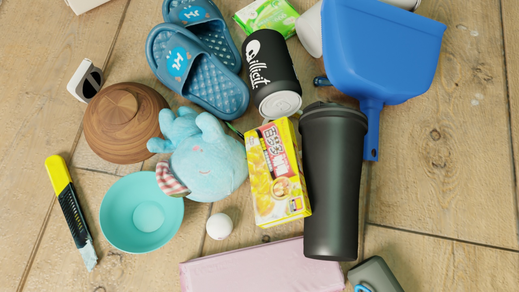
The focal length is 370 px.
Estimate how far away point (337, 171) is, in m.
0.49
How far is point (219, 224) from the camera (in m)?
0.54
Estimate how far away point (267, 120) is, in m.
0.62
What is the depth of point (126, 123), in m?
0.57
